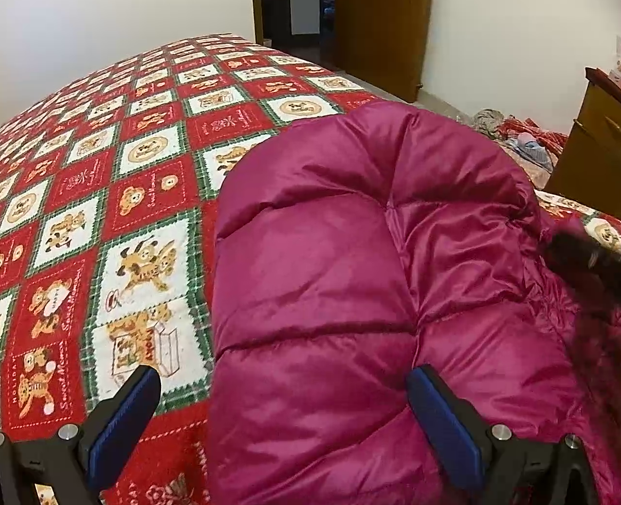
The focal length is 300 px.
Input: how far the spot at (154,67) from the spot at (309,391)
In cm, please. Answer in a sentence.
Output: The segment joining the spot at (154,67) and the spot at (309,391) has a length of 80.5 cm.
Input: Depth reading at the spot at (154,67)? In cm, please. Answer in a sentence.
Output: Seen from the camera, the spot at (154,67) lies at a depth of 58.0 cm.
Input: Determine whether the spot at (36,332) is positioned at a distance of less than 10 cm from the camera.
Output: no
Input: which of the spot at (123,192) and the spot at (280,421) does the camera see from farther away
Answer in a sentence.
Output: Of the spot at (123,192) and the spot at (280,421), the camera is farther from the spot at (123,192).
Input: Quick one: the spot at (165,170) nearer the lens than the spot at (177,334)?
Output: no
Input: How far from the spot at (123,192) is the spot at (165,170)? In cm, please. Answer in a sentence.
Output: The spot at (123,192) lies at a distance from the spot at (165,170) of about 5.0 cm.
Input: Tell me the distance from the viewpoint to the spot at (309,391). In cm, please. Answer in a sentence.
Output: The camera sees the spot at (309,391) at a depth of 11.5 cm.
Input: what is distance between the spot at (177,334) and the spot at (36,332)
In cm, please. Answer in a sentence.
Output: The distance of the spot at (177,334) from the spot at (36,332) is about 13.5 cm.
